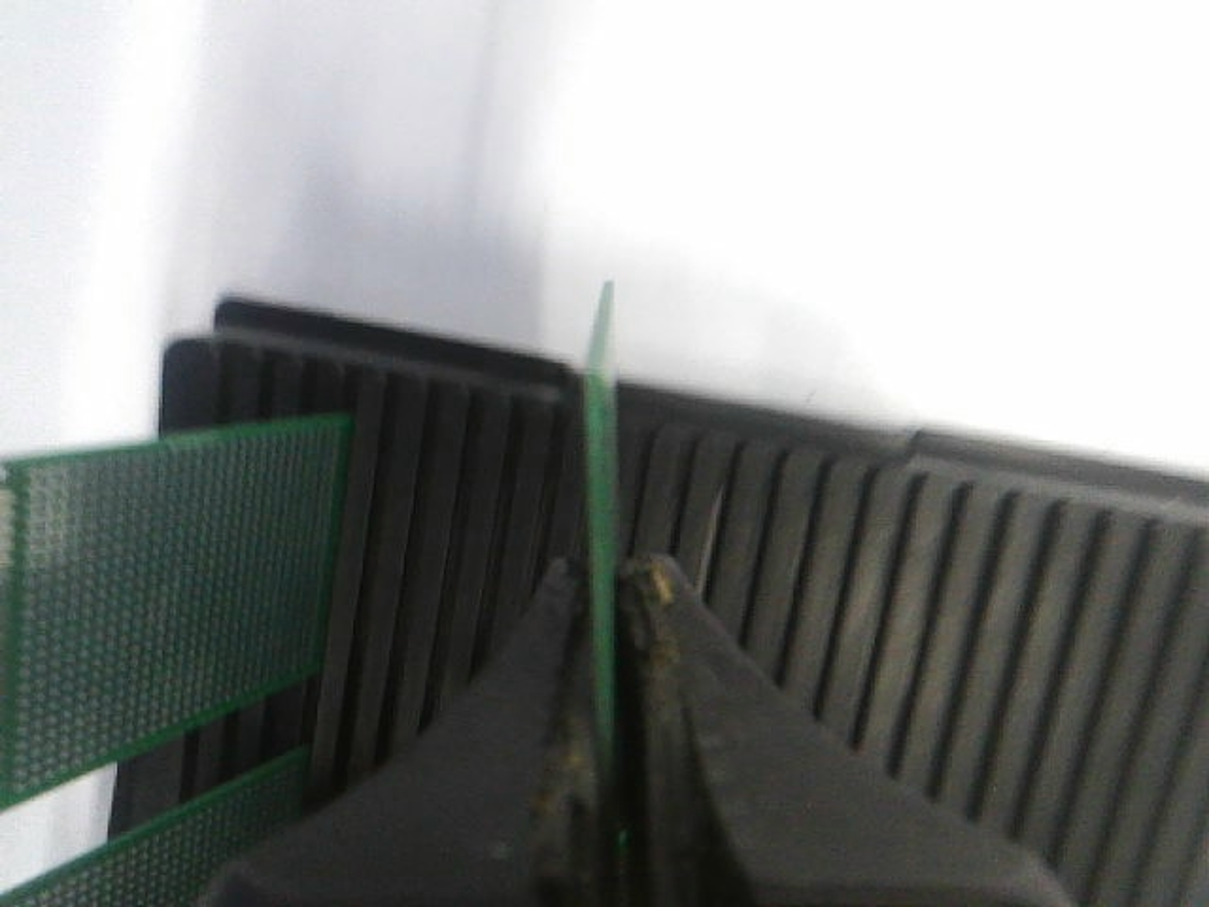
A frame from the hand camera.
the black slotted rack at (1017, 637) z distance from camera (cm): 19.4
